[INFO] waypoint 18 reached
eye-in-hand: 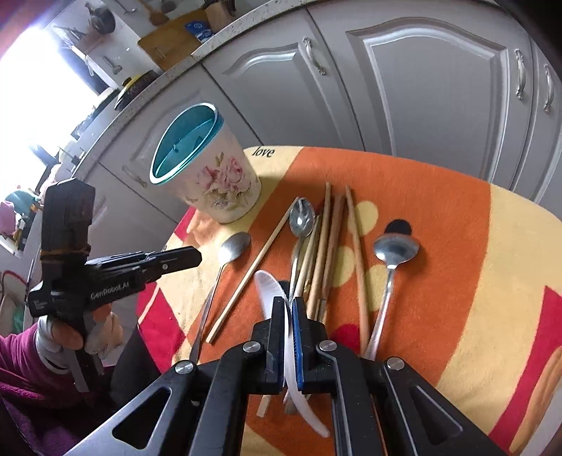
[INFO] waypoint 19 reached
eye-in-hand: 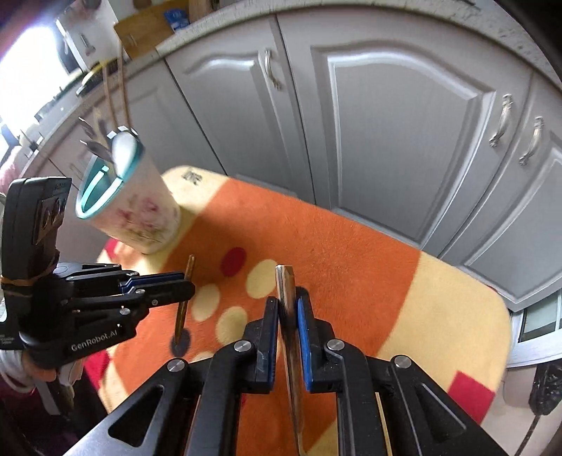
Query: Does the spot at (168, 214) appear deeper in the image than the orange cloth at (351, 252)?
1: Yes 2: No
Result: 1
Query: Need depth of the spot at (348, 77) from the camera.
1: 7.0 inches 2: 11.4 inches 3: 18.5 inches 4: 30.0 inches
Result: 2
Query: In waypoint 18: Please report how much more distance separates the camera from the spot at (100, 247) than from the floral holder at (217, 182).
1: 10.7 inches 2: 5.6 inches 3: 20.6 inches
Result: 1
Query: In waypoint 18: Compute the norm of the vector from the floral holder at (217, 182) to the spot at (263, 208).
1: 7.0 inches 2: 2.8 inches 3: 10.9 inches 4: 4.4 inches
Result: 2
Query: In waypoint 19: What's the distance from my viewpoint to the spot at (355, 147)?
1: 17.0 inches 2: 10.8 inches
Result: 1
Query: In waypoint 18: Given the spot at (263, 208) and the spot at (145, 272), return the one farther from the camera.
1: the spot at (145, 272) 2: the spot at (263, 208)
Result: 2
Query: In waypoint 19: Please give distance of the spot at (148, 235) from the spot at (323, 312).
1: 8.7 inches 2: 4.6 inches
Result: 1
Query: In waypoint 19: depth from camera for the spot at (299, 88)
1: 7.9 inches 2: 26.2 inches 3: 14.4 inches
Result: 3
